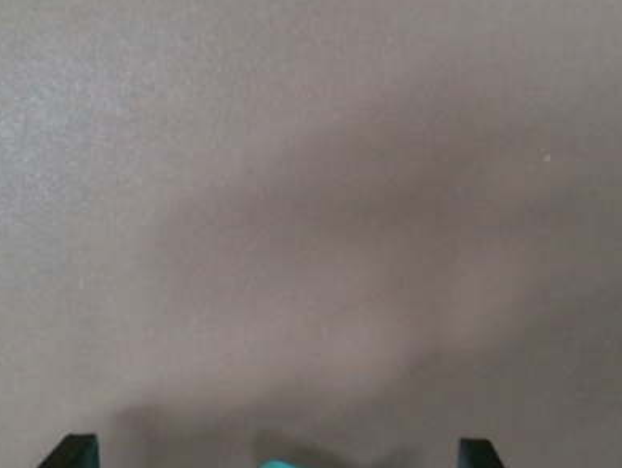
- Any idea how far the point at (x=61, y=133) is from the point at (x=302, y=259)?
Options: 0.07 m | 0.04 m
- 0.07 m
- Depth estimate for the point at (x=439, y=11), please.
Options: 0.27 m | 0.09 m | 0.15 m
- 0.15 m
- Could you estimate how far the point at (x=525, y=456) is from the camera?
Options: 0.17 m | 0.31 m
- 0.17 m
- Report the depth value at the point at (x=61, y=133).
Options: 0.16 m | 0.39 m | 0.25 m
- 0.16 m
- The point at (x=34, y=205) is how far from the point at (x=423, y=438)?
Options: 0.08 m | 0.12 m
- 0.12 m
